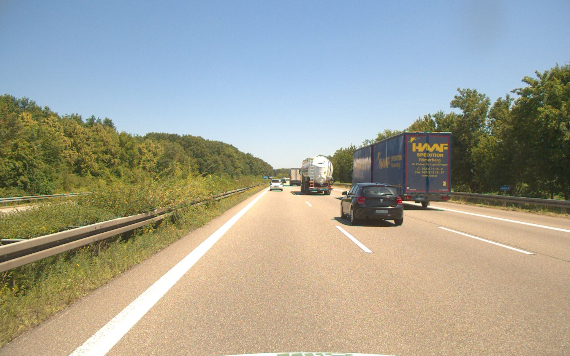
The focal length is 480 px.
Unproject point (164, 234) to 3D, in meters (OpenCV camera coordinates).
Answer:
(-3.05, 1.39, 11.75)

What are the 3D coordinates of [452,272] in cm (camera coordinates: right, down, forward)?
(275, 157, 811)

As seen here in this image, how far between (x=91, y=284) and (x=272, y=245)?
5043mm

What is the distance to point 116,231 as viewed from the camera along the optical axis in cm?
925

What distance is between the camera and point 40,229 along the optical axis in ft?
23.5

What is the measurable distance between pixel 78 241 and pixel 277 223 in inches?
376

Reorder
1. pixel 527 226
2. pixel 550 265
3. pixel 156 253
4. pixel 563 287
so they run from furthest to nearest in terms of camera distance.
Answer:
pixel 527 226
pixel 156 253
pixel 550 265
pixel 563 287

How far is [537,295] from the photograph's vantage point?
6.49 m

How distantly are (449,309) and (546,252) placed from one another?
594 centimetres

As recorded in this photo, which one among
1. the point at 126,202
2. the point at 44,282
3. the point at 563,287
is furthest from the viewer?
the point at 126,202

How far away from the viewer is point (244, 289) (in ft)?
21.8

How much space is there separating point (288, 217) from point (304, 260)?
403 inches

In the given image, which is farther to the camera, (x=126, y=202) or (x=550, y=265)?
(x=126, y=202)

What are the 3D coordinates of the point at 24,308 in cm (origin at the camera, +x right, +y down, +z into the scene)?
(-300, 144, 542)

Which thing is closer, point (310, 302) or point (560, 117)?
point (310, 302)

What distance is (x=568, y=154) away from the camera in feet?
94.1

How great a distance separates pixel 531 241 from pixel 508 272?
4.88 metres

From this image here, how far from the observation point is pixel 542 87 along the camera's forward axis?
31.4 metres

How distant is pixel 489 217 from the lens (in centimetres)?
2018

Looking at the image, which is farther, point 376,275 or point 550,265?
point 550,265

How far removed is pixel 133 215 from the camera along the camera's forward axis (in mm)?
10374

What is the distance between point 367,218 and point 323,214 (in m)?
5.59

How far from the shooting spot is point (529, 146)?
3345 cm
